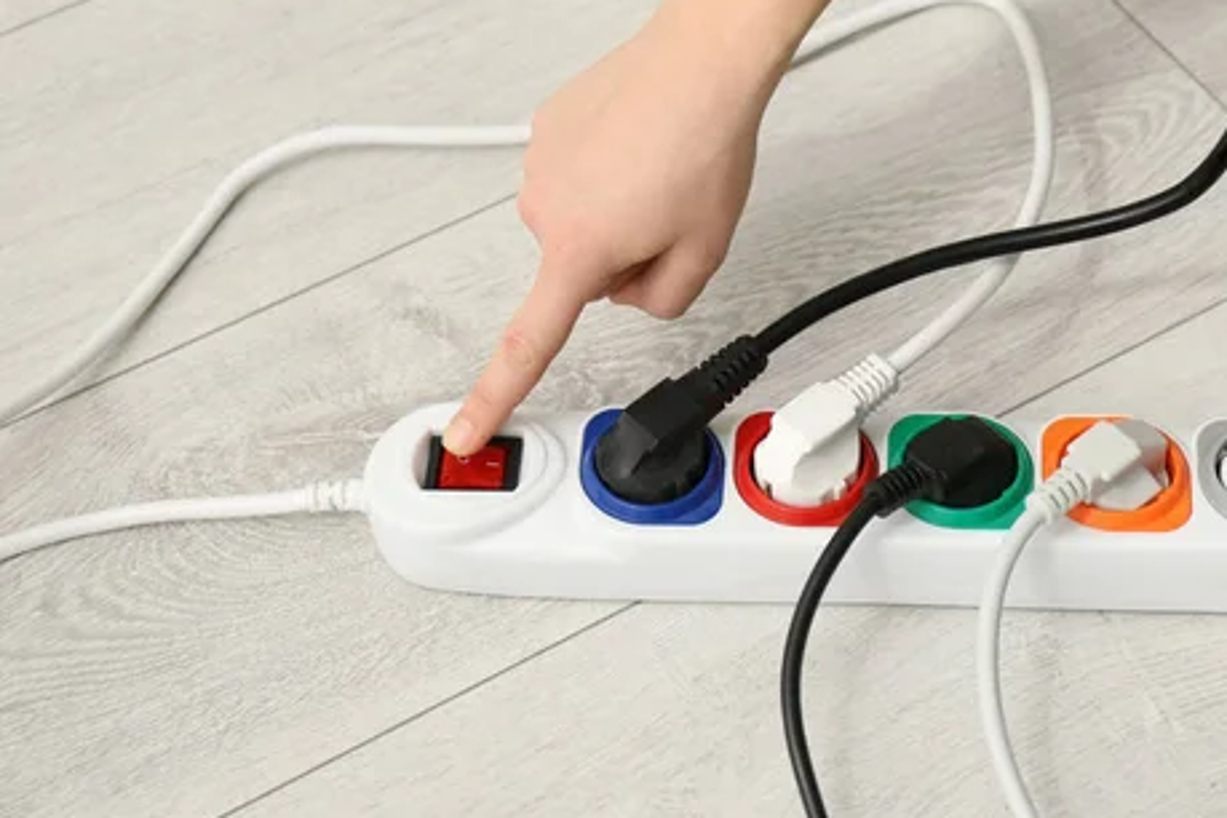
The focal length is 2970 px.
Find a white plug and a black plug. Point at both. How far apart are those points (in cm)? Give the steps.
White plug: pixel (822, 437), depth ≈ 102.1 cm
Black plug: pixel (674, 426), depth ≈ 102.5 cm
Offset across the image ≈ 5.1 cm
Depth offset = 102.5 − 102.1 = 0.4 cm
Total distance = √(offset across the image² + depth offset²) = √(5.1² + 0.4²) = 5.1 cm
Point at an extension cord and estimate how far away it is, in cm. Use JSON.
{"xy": [894, 549], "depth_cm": 103.2}
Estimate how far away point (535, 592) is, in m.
1.058
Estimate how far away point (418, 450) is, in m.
1.046
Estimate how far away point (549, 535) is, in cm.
103.7
